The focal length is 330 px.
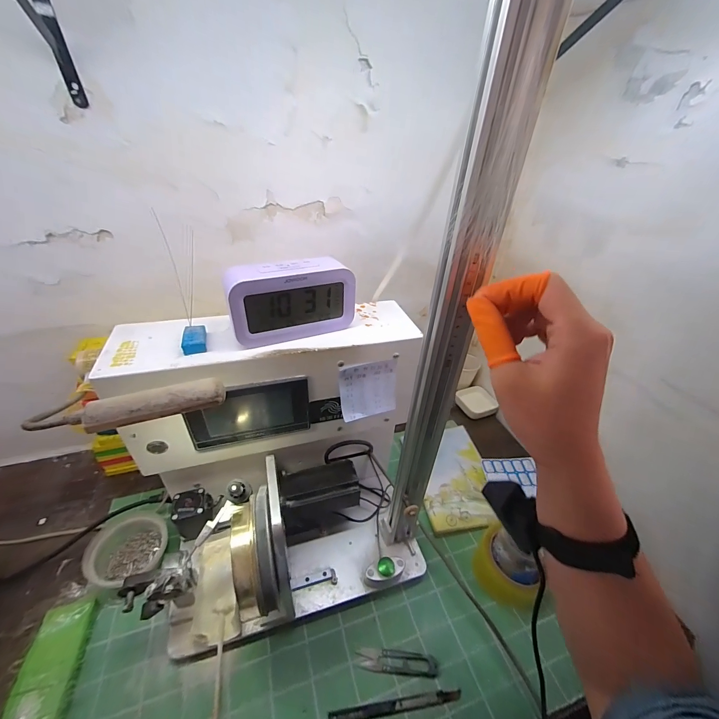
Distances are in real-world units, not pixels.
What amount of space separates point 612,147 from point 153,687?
3.051ft

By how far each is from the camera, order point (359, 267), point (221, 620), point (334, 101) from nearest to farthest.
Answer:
point (221, 620) → point (334, 101) → point (359, 267)

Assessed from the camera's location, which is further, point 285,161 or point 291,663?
point 285,161

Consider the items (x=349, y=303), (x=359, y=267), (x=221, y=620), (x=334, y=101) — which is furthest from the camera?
(x=359, y=267)

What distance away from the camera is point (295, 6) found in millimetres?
396

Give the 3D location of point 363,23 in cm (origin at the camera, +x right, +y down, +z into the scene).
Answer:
(0.5, -43.4, 42.2)

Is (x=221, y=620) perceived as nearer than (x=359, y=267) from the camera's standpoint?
Yes

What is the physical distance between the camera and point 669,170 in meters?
0.434

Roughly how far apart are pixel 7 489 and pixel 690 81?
1182 millimetres

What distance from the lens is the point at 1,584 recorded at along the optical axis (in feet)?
1.467

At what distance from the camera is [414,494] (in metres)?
0.428

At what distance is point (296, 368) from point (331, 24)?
1.443ft

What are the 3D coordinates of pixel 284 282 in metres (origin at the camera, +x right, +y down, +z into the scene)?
(-0.076, -0.078, 0.332)

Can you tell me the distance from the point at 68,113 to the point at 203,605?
2.077 ft

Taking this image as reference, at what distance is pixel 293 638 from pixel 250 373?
0.356 meters

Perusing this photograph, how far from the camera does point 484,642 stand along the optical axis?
425 mm

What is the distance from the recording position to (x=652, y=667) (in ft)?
0.772

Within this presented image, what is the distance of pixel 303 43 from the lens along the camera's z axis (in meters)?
0.418

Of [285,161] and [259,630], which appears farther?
[285,161]

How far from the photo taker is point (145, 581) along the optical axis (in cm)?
36.0

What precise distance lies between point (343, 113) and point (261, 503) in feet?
1.770

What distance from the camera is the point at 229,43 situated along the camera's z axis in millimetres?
398

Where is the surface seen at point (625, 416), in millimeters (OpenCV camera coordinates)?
(415, 89, 511)
